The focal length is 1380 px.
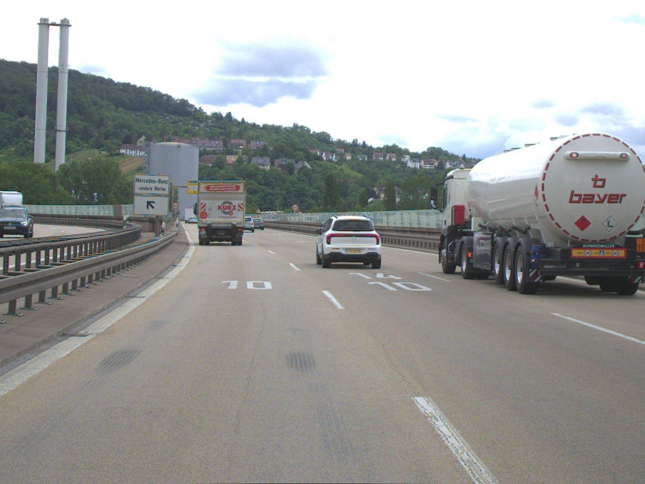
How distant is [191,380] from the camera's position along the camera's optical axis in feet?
44.0

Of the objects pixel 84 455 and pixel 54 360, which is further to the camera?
pixel 54 360

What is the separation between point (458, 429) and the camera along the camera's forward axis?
10.4 m

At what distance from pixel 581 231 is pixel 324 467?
1976 centimetres

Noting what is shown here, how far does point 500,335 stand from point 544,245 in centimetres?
994

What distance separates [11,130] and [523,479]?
30.7 feet

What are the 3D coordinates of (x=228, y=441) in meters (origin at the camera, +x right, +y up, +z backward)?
(-0.66, -1.40, -9.78)

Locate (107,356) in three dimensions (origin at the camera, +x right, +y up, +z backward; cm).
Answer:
(-242, -128, -1550)

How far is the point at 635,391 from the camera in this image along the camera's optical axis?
514 inches

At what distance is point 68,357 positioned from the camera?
15353 millimetres

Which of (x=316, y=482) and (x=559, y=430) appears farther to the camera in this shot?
(x=559, y=430)

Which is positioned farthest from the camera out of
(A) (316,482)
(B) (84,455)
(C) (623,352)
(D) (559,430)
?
(C) (623,352)

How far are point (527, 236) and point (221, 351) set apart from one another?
55.3 feet

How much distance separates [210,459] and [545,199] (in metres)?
20.8

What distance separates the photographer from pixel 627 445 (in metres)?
9.76

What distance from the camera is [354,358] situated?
15.7m

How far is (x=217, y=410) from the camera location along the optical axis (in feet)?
36.9

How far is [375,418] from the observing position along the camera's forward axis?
11.1m

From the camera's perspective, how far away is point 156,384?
510 inches

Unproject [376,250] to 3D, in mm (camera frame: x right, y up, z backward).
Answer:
(1661, -263, -42557)

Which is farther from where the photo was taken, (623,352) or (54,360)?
(623,352)

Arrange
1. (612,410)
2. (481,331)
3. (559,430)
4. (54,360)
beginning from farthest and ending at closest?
(481,331)
(54,360)
(612,410)
(559,430)

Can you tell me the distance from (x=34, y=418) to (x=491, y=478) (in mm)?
3892
